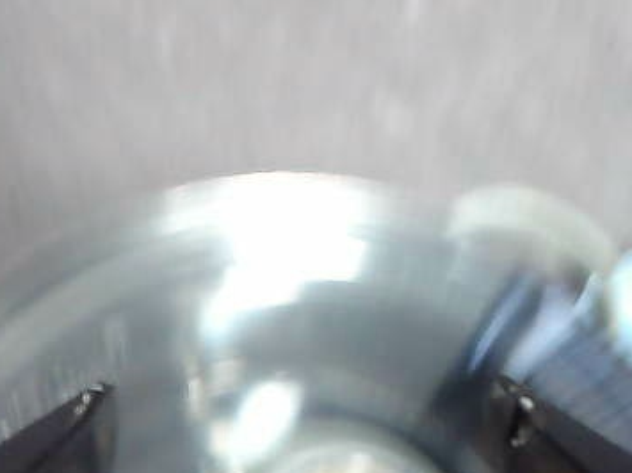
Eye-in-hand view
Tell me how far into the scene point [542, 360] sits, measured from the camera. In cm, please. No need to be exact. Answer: 26 cm.
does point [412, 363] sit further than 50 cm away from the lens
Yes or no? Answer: No.
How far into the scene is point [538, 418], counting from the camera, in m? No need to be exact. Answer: 0.11 m.
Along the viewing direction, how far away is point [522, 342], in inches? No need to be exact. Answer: 10 in.
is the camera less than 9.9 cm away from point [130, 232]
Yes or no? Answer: No.
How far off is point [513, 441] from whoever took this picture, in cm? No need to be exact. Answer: 12 cm.
